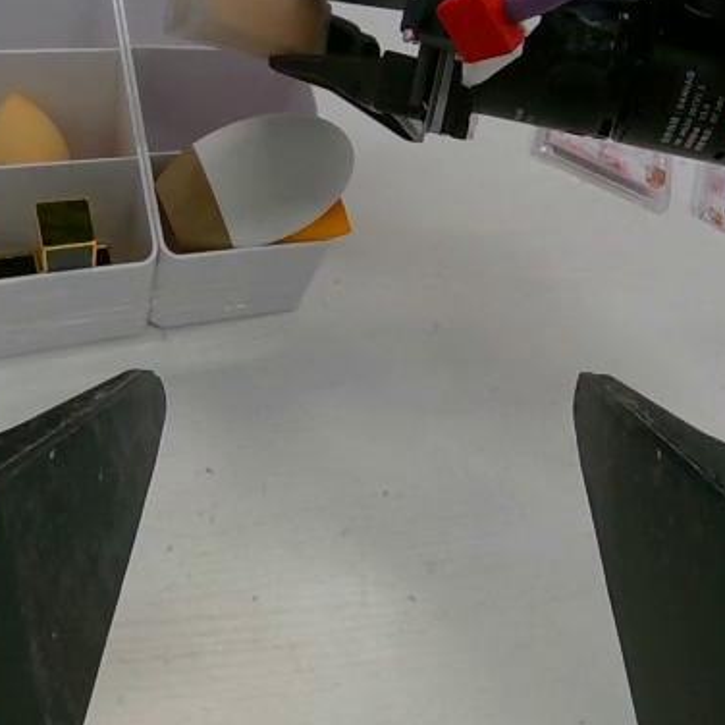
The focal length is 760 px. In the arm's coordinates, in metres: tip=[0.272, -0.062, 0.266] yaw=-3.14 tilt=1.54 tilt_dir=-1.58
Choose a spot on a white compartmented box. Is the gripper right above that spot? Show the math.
White compartmented box: at (41, 326)
Where the gripper would land: (199, 659)
Gap right in the image ≈ -0.104 m
Gap up in the image ≈ 0.137 m
Image right, in the arm's axes = (cos(yaw), sin(yaw)) = (cos(-3.14), sin(-3.14)) = (-1.000, -0.002)
Image up, in the arm's axes = (-sin(yaw), cos(yaw)) = (0.002, -1.000)
Move = gap right * image right + gap up * image up = -0.104 * (-1.000, -0.002) + 0.137 * (0.002, -1.000) = (0.104, -0.137) m
New position = tip + move = (0.272, -0.062) + (0.104, -0.137) = (0.376, -0.199) m
Length of the move = sqrt(0.104^2 + (-0.137)^2) = 0.172 m
Lined up (within 0.02 m)? 0.172 >= 0.02, so no
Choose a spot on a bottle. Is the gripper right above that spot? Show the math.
Bottle: at (249, 4)
Where the gripper would land: (199, 659)
Gap right in the image ≈ -0.039 m (measured in the arm's xy plane; from this camera angle, the point appears right of the landing spot)
Gap up in the image ≈ 0.226 m
Image right, in the arm's axes = (cos(yaw), sin(yaw)) = (cos(-3.14), sin(-3.14)) = (-1.000, -0.002)
Image up, in the arm's axes = (-sin(yaw), cos(yaw)) = (0.002, -1.000)
Move = gap right * image right + gap up * image up = -0.039 * (-1.000, -0.002) + 0.226 * (0.002, -1.000) = (0.039, -0.226) m
New position = tip + move = (0.272, -0.062) + (0.039, -0.226) = (0.311, -0.288) m
Length of the move = sqrt(0.039^2 + (-0.226)^2) = 0.229 m
Lined up (within 0.02 m)? 0.229 >= 0.02, so no
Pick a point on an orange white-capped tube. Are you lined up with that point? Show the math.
Orange white-capped tube: at (263, 182)
Where the gripper would land: (199, 659)
Gap right in the image ≈ -0.015 m (measured in the arm's xy plane; from this camera angle, the point appears right of the landing spot)
Gap up in the image ≈ 0.195 m
Image right, in the arm's axes = (cos(yaw), sin(yaw)) = (cos(-3.14), sin(-3.14)) = (-1.000, -0.002)
Image up, in the arm's axes = (-sin(yaw), cos(yaw)) = (0.002, -1.000)
Move = gap right * image right + gap up * image up = -0.015 * (-1.000, -0.002) + 0.195 * (0.002, -1.000) = (0.015, -0.195) m
New position = tip + move = (0.272, -0.062) + (0.015, -0.195) = (0.287, -0.257) m
Length of the move = sqrt(0.015^2 + (-0.195)^2) = 0.196 m
Lined up (within 0.02 m)? 0.196 >= 0.02, so no
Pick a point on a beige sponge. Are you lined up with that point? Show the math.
Beige sponge: at (22, 130)
Where the gripper would land: (199, 659)
Gap right in the image ≈ -0.131 m
Gap up in the image ≈ 0.207 m
Image right, in the arm's axes = (cos(yaw), sin(yaw)) = (cos(-3.14), sin(-3.14)) = (-1.000, -0.002)
Image up, in the arm's axes = (-sin(yaw), cos(yaw)) = (0.002, -1.000)
Move = gap right * image right + gap up * image up = -0.131 * (-1.000, -0.002) + 0.207 * (0.002, -1.000) = (0.131, -0.207) m
New position = tip + move = (0.272, -0.062) + (0.131, -0.207) = (0.403, -0.269) m
Length of the move = sqrt(0.131^2 + (-0.207)^2) = 0.245 m
Lined up (within 0.02 m)? 0.245 >= 0.02, so no
